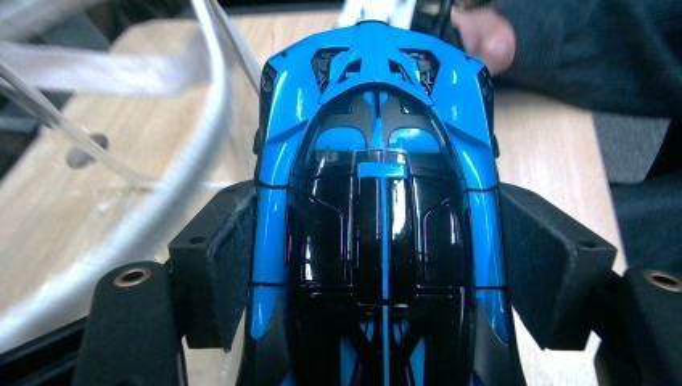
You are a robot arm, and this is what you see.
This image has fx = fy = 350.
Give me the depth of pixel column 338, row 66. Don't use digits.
ninety-one millimetres
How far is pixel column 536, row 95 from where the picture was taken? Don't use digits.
three hundred forty-two millimetres
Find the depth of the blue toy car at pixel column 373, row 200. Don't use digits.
eighty-one millimetres
